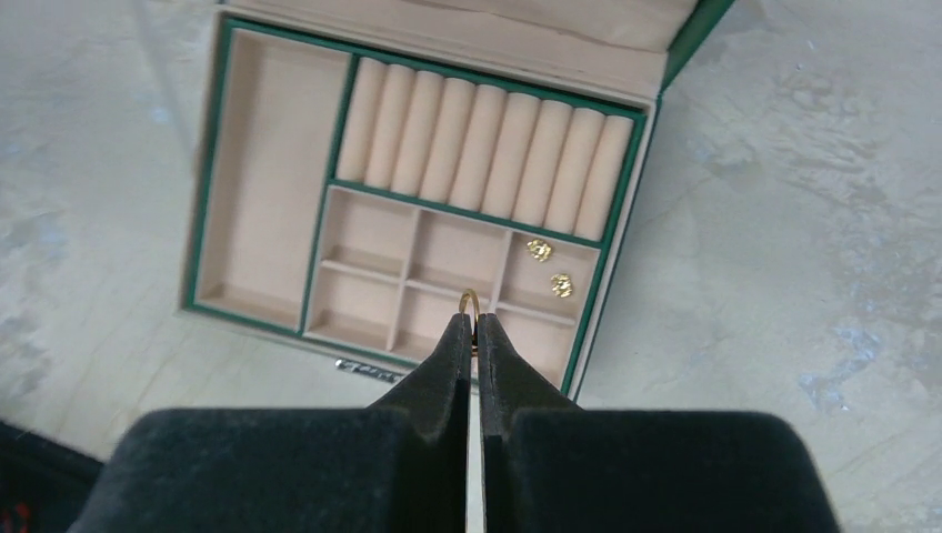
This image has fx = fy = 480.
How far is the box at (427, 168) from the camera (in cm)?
24.6
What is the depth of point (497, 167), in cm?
24.5
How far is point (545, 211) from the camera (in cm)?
24.7
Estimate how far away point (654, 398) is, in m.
0.313
